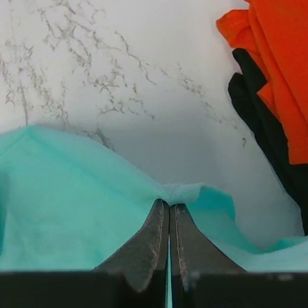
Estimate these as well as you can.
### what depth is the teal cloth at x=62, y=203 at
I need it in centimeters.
About 33.2 cm.

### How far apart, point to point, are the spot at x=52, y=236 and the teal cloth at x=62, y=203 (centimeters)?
About 3.1 cm.

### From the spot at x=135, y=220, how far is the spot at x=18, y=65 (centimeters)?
About 20.3 cm.

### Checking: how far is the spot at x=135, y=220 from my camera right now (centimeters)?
About 31.0 cm.

